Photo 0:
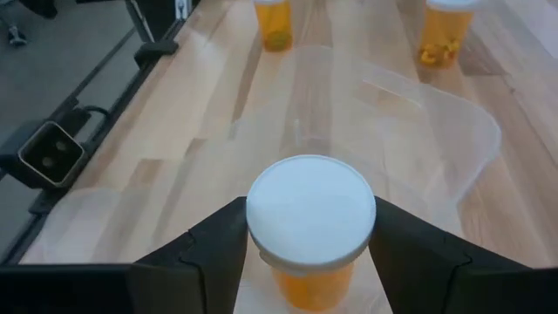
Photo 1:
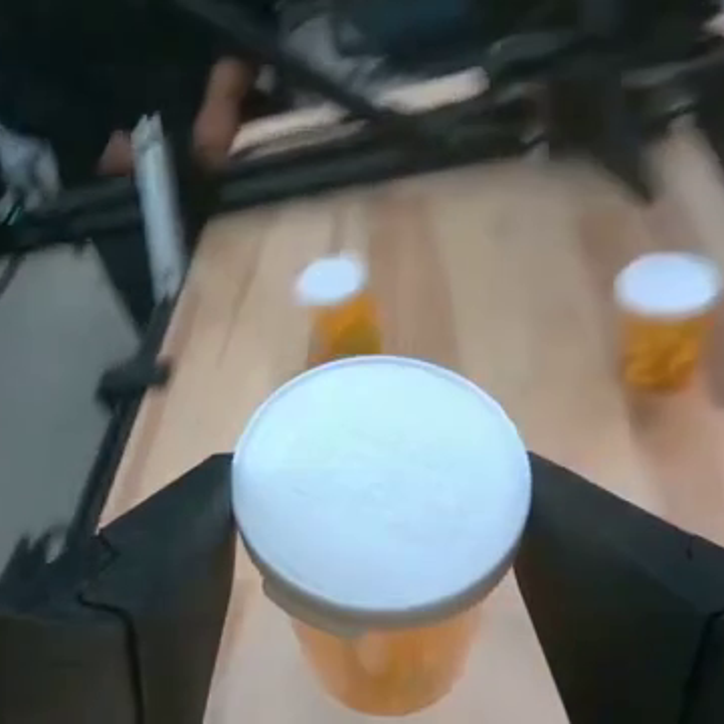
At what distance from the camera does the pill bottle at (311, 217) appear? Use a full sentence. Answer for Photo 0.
The pill bottle at (311, 217) has a depth from the camera of 90 millimeters.
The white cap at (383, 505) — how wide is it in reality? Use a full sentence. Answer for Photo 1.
Edge to edge, the white cap at (383, 505) spans 43 millimeters.
